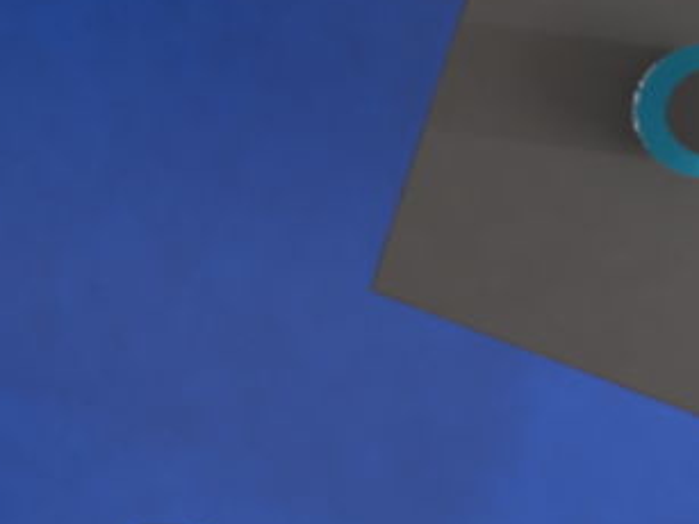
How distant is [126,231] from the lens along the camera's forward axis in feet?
4.045

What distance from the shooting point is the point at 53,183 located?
1.250 metres

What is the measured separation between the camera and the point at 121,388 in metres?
1.272

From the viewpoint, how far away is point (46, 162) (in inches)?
49.13

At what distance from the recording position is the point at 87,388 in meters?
1.286

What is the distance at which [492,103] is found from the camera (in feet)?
1.445

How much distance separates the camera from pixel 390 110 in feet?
3.651

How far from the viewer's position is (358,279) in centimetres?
115.8

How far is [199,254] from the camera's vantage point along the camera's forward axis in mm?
1210
